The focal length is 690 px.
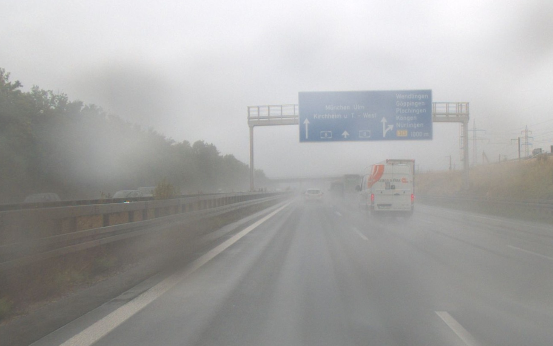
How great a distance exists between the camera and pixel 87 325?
7416 mm

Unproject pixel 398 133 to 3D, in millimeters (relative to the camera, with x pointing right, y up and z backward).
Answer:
(11892, 3717, -66317)

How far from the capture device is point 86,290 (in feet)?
35.4

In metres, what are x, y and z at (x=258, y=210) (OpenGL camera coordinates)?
(-1.71, -3.47, -66.75)

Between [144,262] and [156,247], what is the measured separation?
1942mm

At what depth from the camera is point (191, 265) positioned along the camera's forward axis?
13.5m

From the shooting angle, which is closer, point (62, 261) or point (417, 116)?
point (62, 261)

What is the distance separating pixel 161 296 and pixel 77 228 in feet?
11.1

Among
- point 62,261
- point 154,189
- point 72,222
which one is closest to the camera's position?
point 62,261

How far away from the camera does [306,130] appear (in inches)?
2631

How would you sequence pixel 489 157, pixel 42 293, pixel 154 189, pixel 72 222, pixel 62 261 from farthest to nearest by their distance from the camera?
1. pixel 489 157
2. pixel 154 189
3. pixel 72 222
4. pixel 62 261
5. pixel 42 293

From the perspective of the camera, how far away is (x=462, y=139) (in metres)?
65.2

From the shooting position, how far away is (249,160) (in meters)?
66.9

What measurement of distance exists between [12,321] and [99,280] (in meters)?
3.09

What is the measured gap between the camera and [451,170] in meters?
65.6

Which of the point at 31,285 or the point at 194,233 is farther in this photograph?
the point at 194,233

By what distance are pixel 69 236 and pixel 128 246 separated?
3.76 metres

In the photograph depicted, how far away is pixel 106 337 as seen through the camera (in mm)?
7150

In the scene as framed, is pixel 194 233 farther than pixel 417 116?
No

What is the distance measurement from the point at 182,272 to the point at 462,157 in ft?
186

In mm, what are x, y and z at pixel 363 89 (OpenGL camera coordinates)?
(8470, 7700, -66334)

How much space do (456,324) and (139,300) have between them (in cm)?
415

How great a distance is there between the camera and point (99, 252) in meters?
12.8
